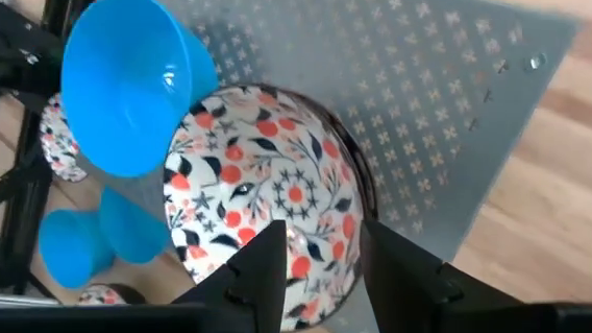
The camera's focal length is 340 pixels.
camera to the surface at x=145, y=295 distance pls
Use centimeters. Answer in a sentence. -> In this image, the depth of the surface at x=145, y=295 is roughly 49.4 centimeters.
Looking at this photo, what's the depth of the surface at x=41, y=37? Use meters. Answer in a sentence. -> Along the camera's viewing axis, the surface at x=41, y=37 is 0.503 meters out.
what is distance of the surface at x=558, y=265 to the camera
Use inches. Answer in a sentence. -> The surface at x=558, y=265 sits 11.0 inches from the camera.
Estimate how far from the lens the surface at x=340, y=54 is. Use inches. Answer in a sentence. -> From where the picture was taken, the surface at x=340, y=54 is about 8.3 inches away.
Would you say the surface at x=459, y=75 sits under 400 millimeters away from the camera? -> yes
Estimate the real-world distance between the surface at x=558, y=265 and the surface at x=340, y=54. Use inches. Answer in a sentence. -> In the real scene, the surface at x=558, y=265 and the surface at x=340, y=54 are separated by 10.1 inches, point to point.
